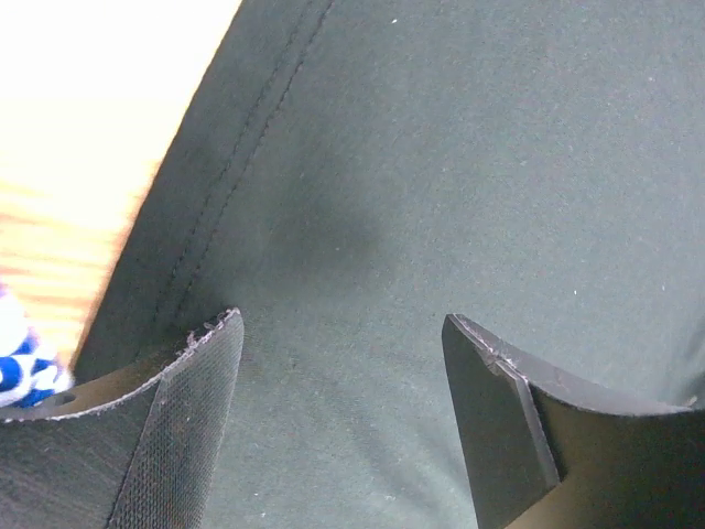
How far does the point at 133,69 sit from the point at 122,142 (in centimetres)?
1.9

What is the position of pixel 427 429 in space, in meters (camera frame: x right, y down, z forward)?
(0.040, 0.087, 0.232)

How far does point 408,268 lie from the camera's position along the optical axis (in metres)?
0.18

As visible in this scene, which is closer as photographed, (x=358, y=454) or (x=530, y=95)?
(x=530, y=95)

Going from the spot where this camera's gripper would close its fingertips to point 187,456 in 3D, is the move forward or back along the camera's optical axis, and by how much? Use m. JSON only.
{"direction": "back", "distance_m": 0.050}

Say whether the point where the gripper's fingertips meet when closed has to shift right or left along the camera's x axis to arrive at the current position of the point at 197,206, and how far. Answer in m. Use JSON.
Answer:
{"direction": "left", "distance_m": 0.044}

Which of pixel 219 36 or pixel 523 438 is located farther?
pixel 219 36

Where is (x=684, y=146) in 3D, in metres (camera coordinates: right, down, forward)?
(0.202, -0.074, 0.261)

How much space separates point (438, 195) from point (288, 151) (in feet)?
0.23

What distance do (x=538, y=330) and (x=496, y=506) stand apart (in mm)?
171

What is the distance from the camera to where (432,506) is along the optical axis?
26.4 cm

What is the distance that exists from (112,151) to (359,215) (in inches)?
3.24

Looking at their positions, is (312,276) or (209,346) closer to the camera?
(209,346)

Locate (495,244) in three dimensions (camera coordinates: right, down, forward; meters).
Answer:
(0.068, -0.011, 0.206)

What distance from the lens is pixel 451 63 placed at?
0.516ft

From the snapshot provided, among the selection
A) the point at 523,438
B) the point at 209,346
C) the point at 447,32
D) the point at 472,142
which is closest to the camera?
the point at 523,438

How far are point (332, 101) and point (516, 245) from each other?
12.2cm

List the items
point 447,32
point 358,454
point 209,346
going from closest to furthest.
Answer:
point 209,346
point 447,32
point 358,454

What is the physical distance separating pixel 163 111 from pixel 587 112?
0.19m

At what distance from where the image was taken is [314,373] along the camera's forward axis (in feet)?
0.58

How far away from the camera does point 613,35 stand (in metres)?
0.20

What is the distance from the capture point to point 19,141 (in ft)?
0.34

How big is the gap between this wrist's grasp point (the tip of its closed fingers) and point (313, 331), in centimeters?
2.5

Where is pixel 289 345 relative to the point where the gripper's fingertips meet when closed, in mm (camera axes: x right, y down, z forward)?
(-21, 12, 18)

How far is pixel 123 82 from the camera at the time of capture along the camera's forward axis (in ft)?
0.36

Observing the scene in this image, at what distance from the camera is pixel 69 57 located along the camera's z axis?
0.10 m

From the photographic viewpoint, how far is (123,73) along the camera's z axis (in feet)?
0.36
